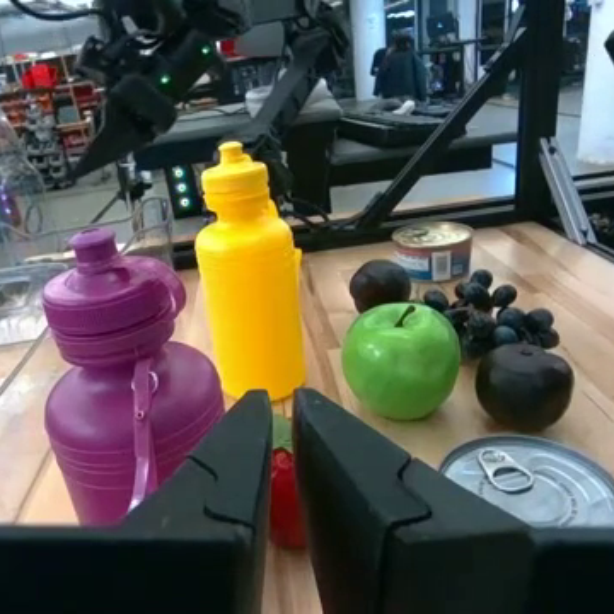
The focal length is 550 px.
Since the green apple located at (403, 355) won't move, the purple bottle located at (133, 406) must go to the right in the image to meet it.
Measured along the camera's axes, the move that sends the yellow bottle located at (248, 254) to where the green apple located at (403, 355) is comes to 0.100 m to the right, 0.068 m down and 0.026 m back.
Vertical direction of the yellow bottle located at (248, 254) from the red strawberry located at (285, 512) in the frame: up
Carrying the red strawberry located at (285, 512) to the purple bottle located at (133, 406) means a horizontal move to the left in the frame.
